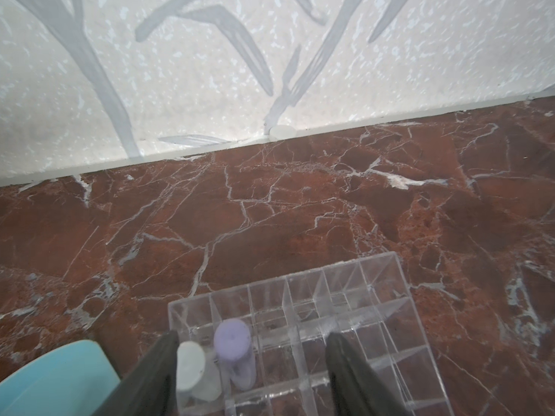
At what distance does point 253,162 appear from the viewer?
1.060ft

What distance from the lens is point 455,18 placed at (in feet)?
1.125

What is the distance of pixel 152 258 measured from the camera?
0.239 meters

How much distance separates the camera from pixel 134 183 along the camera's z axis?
0.968ft

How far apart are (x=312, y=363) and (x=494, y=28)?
45.8 cm

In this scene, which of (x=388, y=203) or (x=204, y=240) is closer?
(x=204, y=240)

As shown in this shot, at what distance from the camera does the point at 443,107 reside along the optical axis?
42.3 cm

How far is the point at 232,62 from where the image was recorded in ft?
0.987

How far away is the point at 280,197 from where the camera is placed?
290mm

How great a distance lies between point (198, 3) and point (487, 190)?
36.7cm

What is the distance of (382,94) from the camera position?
0.393m

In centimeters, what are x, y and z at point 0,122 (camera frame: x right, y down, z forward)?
(-34.2, -9.8, 27.1)

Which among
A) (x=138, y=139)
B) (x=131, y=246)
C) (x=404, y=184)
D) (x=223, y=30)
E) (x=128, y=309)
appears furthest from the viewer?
(x=138, y=139)

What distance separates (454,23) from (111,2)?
16.06 inches

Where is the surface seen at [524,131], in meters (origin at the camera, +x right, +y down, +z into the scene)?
(0.323, -0.095, 0.370)

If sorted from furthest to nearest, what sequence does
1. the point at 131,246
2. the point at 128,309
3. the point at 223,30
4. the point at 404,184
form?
1. the point at 404,184
2. the point at 223,30
3. the point at 131,246
4. the point at 128,309

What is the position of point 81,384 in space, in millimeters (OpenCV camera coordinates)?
(-148, 124, 173)

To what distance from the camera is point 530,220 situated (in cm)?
28.4

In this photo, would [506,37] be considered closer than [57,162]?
No

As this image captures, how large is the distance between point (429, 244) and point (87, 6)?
401mm

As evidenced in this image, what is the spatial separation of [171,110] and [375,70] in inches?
11.15

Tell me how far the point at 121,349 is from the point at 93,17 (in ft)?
0.977

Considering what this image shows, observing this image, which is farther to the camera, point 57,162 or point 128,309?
point 57,162
